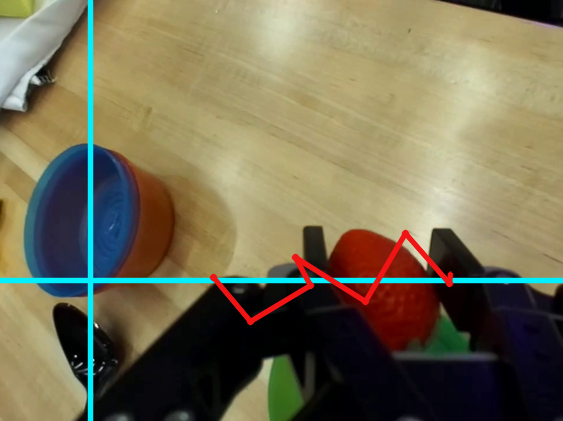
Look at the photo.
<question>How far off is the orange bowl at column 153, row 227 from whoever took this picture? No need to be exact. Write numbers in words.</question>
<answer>thirty-four centimetres</answer>
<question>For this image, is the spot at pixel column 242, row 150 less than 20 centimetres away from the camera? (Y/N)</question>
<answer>N</answer>
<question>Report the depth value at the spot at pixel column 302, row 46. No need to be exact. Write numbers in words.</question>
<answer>thirty-three centimetres</answer>
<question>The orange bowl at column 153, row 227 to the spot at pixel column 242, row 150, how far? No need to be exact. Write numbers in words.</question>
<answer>nine centimetres</answer>
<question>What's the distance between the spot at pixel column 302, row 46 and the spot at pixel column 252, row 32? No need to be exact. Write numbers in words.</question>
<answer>five centimetres</answer>
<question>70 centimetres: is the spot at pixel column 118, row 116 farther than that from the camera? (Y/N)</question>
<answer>N</answer>
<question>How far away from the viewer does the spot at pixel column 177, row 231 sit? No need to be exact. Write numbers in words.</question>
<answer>thirty-six centimetres</answer>
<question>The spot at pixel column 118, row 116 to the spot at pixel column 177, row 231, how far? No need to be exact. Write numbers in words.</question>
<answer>fifteen centimetres</answer>
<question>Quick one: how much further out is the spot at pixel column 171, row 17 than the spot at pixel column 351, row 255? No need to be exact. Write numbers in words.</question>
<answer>twenty-six centimetres</answer>
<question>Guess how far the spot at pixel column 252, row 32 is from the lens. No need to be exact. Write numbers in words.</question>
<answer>thirty-six centimetres</answer>
